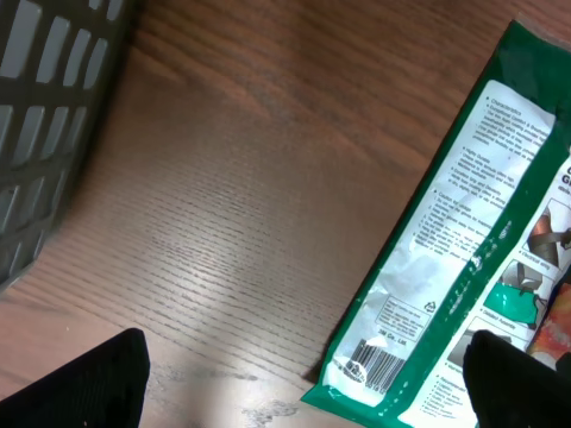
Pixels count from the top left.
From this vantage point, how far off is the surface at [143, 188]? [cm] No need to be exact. 27 cm
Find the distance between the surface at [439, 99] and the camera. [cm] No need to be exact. 25 cm
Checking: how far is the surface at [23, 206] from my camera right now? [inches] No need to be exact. 7 in
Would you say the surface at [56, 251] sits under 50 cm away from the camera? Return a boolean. true
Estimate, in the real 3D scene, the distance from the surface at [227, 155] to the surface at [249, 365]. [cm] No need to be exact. 16 cm
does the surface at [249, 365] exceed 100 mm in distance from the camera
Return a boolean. true
